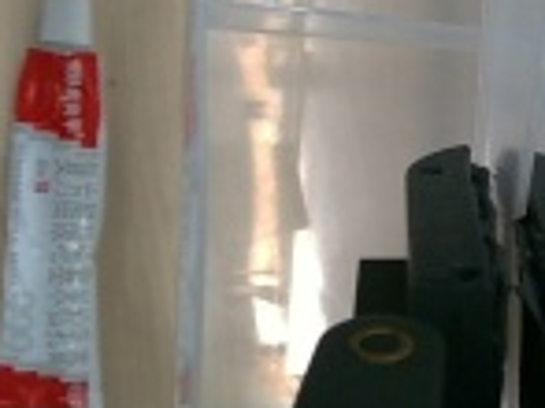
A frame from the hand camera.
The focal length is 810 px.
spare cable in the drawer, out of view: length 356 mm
**Quick one: depth of the red-and-white tube at pixel column 50, row 209? Answer in centimetres. Number only.**
25.7

**How far does point column 116, row 324 lie from the point of view of this shot? Answer in centimetres. Number only.**
27.2

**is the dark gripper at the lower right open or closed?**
I can't tell for sure, since only part of the gripper is in view.

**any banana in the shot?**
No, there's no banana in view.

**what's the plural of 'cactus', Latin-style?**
Cacti

**Let me check the distance from the red-and-white tube at pixel column 50, row 209 to point column 157, row 27. Answer in centimetres. Number only.**
6.6

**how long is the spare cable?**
The spare cable is 356 mm long.

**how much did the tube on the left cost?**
Can't tell from the photo.

